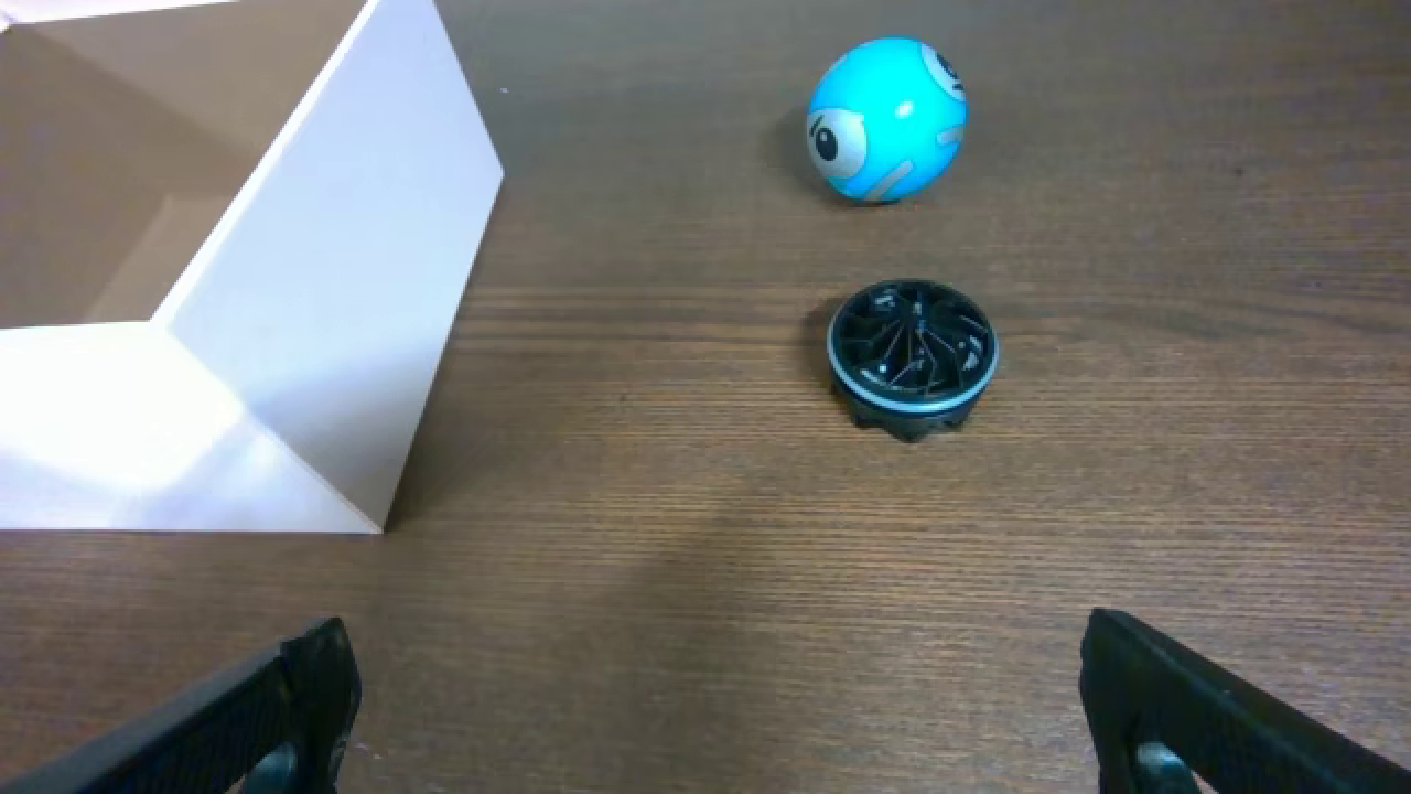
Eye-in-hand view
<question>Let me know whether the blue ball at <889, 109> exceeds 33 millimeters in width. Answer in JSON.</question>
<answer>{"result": true}</answer>
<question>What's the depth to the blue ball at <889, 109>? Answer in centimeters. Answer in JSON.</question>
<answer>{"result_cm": 25.6}</answer>
